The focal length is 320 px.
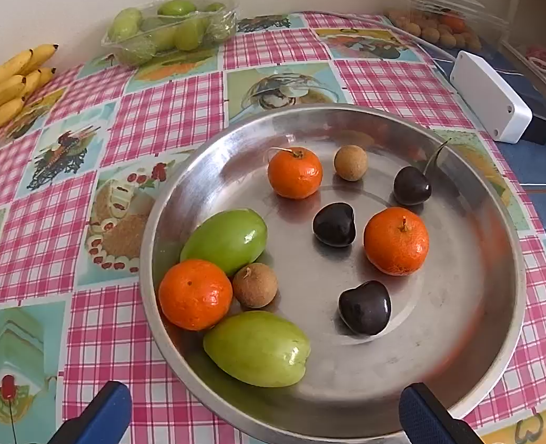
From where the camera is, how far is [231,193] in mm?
235

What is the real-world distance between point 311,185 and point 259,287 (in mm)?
79

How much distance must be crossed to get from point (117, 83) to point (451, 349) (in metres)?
0.454

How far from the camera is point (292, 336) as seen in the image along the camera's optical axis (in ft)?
0.482

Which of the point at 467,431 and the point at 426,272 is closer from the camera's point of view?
the point at 467,431

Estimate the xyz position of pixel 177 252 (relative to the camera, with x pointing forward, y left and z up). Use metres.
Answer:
(0.195, 0.060, -0.018)

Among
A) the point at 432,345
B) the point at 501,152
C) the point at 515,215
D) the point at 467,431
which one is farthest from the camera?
the point at 501,152

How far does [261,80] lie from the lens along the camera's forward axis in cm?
32.6

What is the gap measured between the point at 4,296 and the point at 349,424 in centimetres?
28.8

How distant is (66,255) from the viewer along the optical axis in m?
0.224

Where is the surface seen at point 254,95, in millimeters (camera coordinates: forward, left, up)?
(311, 18, 129)

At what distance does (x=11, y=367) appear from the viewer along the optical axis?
17.0 cm

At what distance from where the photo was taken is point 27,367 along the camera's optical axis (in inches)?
6.68

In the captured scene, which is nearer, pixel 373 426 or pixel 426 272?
pixel 373 426

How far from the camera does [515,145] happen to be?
0.263 metres

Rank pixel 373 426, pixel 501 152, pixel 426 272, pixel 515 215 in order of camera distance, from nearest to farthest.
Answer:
pixel 373 426 → pixel 426 272 → pixel 515 215 → pixel 501 152

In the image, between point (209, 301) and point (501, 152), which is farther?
point (501, 152)

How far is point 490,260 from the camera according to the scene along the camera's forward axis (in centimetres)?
17.6

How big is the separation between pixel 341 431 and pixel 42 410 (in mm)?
196

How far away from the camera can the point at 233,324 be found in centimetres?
15.1

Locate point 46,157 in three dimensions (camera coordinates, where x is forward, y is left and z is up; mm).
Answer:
(306, 259, 90)

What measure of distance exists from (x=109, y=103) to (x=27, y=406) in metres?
0.332

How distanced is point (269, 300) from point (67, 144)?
0.301 meters
